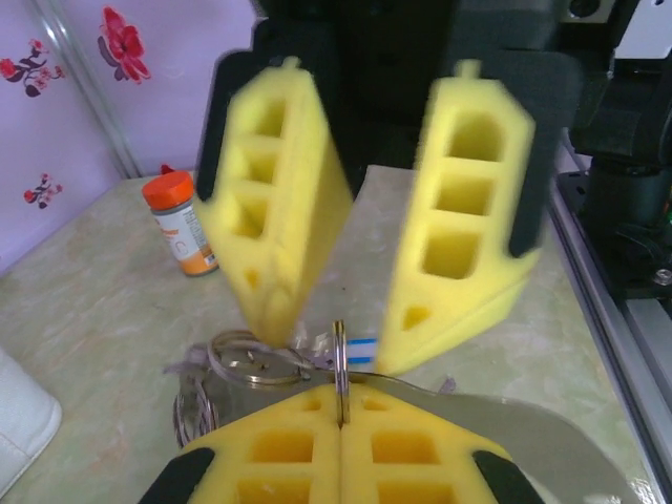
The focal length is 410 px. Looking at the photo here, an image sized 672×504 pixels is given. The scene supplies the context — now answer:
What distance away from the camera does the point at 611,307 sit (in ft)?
1.042

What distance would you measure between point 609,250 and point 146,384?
41.6 centimetres

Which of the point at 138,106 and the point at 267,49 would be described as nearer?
the point at 267,49

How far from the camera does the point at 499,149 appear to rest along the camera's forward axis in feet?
0.269

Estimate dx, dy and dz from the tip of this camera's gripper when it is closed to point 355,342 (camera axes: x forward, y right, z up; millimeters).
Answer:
(239, 15, -44)

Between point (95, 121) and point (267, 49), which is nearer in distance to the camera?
point (267, 49)

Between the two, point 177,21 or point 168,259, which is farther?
point 177,21

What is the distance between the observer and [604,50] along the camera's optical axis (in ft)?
0.337

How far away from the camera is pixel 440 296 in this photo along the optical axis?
0.080m

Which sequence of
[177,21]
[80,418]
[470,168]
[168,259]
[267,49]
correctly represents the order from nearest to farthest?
[470,168] < [267,49] < [80,418] < [168,259] < [177,21]

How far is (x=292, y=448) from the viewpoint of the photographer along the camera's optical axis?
0.072 meters

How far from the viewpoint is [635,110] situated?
294 mm

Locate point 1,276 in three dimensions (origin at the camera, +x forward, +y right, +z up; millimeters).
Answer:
(575, -471, -35)

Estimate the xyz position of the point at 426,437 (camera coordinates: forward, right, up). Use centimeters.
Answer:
(7.0, 1.5, -3.2)

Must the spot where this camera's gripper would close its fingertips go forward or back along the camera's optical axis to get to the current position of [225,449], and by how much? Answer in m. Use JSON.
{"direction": "back", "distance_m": 0.031}

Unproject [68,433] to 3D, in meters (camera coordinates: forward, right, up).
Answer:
(0.325, -0.213, -0.145)

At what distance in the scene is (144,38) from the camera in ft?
2.249

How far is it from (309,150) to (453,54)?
0.037 metres

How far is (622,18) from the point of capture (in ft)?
0.306

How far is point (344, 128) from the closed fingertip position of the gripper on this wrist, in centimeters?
7.1

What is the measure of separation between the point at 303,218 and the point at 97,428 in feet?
1.061

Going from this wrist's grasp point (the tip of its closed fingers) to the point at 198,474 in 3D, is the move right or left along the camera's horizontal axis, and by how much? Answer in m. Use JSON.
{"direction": "left", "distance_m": 0.020}

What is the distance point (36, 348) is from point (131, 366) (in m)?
0.136

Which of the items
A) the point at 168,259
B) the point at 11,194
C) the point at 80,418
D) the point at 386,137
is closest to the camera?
the point at 386,137

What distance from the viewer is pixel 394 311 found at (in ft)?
0.273

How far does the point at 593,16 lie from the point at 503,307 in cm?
7.0
